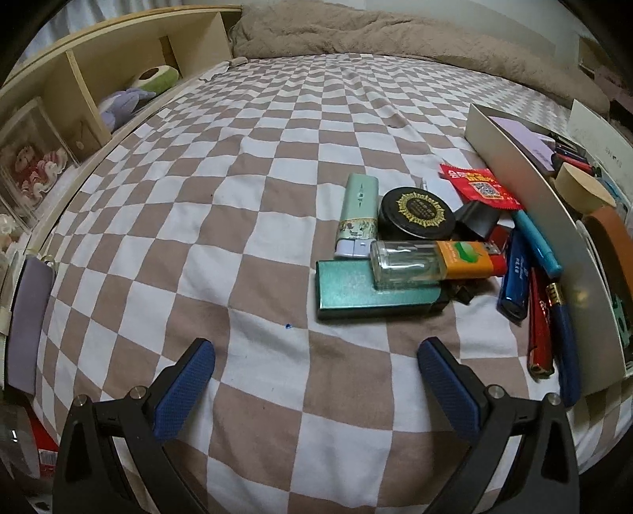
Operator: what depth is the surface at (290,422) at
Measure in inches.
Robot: The camera is 3.4 inches from the surface at (290,422).
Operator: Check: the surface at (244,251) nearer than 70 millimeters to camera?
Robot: No
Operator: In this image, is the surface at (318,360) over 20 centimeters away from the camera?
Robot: No
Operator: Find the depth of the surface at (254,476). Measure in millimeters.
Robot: It's roughly 75 millimeters from the lens.
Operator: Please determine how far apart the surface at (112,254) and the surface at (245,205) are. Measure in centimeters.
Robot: Looks like 12.2 centimeters.
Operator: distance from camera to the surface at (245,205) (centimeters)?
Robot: Close to 16.4 centimeters.
